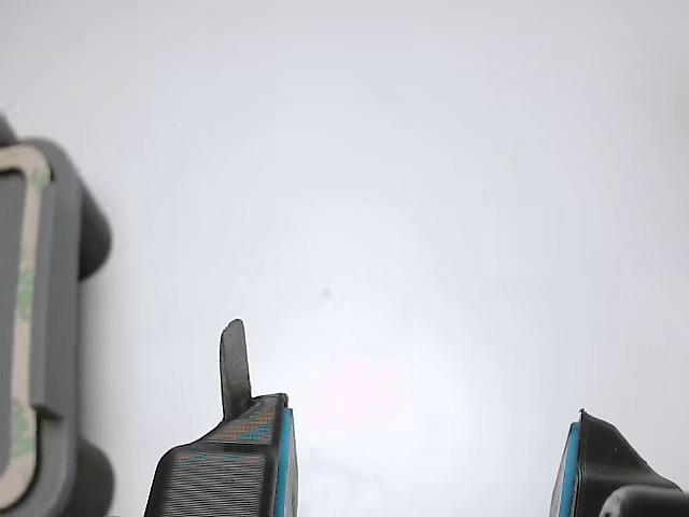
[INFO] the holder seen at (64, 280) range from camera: 25.8 centimeters.
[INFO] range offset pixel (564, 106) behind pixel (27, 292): 10.5 centimeters.
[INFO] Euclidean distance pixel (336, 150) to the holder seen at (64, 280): 14.5 centimeters.
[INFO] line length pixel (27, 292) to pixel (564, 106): 26.5 centimeters.
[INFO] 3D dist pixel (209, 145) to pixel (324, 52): 8.0 centimeters.
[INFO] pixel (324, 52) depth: 37.1 centimeters.
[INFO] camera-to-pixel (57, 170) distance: 28.6 centimeters.
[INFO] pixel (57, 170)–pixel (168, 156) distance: 7.0 centimeters.
